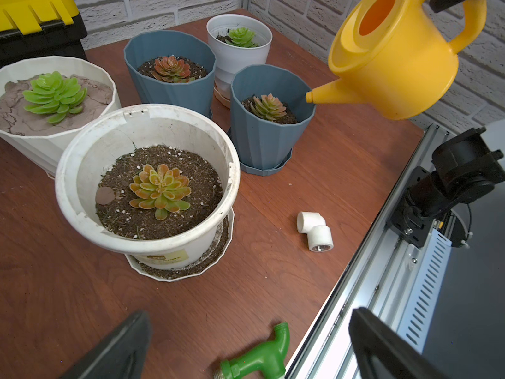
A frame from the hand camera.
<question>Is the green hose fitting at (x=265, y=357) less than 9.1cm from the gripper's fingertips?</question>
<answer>No.</answer>
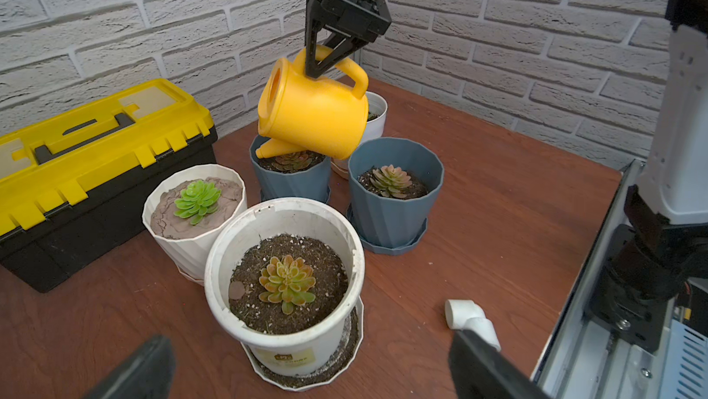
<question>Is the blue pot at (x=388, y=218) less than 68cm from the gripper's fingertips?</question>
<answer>Yes.</answer>
